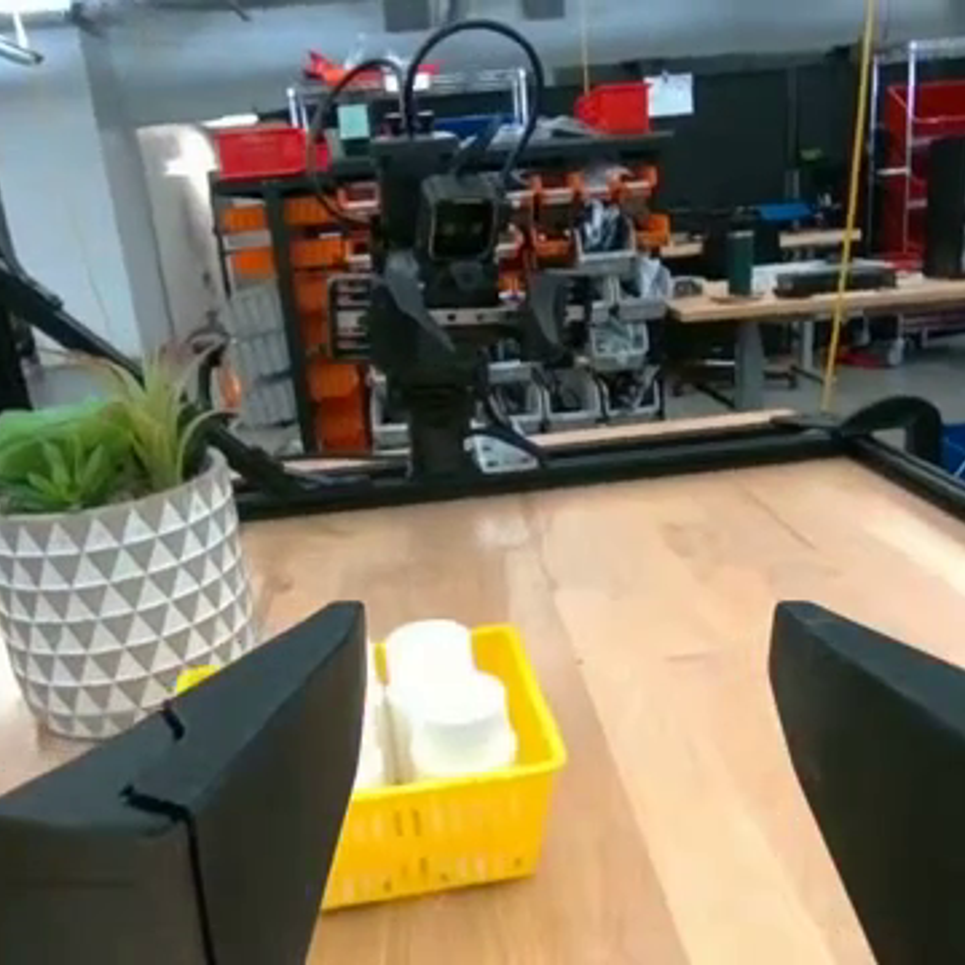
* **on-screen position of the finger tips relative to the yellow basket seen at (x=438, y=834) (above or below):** Above.
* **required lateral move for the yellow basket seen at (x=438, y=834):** Left.
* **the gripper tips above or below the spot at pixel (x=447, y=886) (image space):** Above.
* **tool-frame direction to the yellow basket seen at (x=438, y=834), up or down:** Down.
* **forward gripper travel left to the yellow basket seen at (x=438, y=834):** 14.7 cm.
